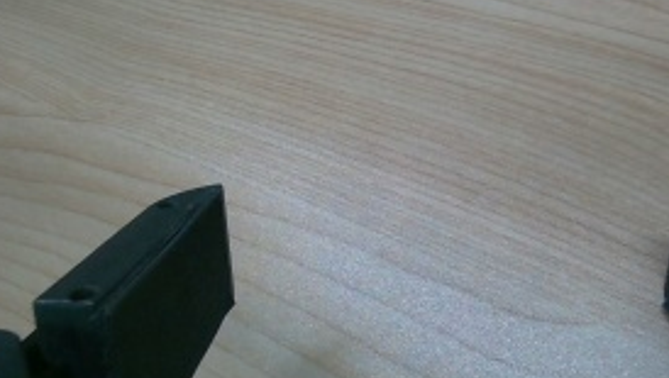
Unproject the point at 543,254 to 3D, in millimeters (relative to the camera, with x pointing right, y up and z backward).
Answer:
(44, -14, -107)

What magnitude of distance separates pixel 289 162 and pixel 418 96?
0.04 meters

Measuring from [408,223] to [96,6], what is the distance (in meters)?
0.17

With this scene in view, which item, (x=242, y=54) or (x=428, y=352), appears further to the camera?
(x=242, y=54)

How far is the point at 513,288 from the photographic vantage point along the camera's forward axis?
0.11 meters

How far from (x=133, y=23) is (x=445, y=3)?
0.393ft

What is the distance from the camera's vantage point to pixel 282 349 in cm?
11.8

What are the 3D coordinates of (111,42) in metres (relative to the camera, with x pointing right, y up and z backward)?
(-0.081, 0.054, -0.205)

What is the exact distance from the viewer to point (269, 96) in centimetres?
16.1

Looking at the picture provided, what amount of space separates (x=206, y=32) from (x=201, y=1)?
2.0 cm

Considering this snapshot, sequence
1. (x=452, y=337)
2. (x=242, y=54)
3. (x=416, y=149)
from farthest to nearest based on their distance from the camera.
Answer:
(x=242, y=54) > (x=416, y=149) > (x=452, y=337)

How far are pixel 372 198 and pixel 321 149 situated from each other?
0.02 meters

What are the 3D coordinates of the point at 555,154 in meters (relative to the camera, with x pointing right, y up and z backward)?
(0.051, 0.008, -0.117)

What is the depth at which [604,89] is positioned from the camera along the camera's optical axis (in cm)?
12.1

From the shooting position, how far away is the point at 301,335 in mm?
118

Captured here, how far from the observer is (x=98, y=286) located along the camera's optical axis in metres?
0.07

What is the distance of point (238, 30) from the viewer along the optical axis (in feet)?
0.60

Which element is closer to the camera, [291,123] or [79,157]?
[291,123]

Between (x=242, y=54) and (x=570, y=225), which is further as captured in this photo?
(x=242, y=54)

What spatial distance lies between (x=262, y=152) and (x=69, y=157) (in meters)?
0.07

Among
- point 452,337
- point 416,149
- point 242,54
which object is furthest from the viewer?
point 242,54

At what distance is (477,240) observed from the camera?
11.4 cm

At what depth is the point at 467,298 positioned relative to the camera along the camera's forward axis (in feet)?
0.36
